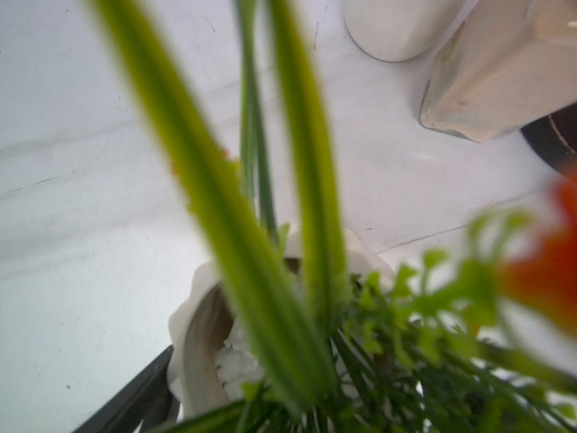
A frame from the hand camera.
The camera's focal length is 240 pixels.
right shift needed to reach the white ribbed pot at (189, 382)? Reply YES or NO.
NO
